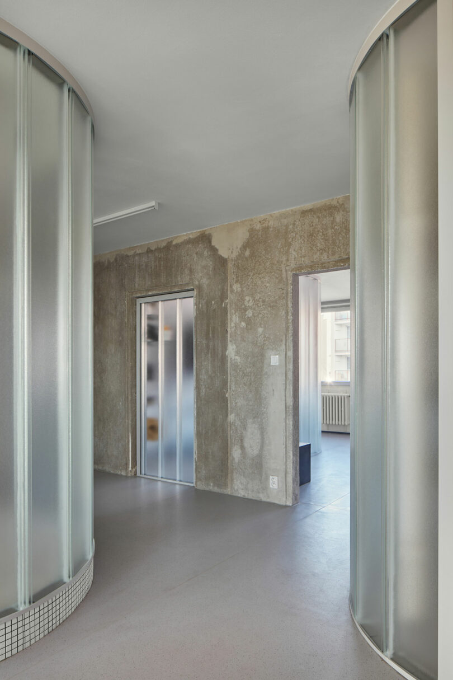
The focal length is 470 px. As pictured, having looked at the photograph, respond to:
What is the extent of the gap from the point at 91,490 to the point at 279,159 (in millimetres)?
2745

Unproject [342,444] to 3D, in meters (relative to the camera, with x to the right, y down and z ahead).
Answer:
(2.11, 1.91, 8.55)

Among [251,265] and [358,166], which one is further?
[251,265]

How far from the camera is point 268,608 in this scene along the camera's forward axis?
8.77 feet

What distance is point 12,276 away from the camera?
2258 mm

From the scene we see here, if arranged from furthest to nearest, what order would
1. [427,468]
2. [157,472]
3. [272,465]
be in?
1. [157,472]
2. [272,465]
3. [427,468]

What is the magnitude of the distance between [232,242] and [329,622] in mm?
3759

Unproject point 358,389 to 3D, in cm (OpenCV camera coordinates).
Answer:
(69, 26, 244)

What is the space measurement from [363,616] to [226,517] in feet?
6.76

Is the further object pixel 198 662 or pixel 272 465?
pixel 272 465

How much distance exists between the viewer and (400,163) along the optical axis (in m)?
2.12

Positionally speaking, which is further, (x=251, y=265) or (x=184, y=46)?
(x=251, y=265)

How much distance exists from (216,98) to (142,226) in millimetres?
2669

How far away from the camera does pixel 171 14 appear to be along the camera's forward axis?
7.06 feet

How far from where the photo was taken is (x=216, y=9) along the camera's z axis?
212 centimetres

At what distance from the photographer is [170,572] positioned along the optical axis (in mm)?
3150

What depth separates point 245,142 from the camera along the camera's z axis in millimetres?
3355

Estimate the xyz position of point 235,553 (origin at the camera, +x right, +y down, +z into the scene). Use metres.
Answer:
(0.07, 1.59, 3.50)

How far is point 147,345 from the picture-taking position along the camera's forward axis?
239 inches

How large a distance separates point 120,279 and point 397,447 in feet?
16.0

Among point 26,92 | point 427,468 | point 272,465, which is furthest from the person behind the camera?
point 272,465

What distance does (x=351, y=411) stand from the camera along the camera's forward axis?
2592 mm

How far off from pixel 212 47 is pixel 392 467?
222 centimetres
